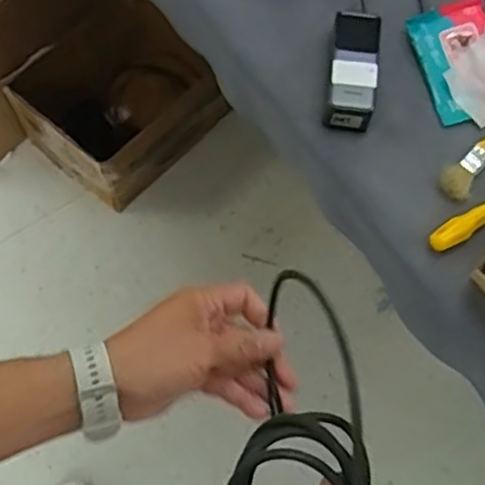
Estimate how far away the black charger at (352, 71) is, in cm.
79.1
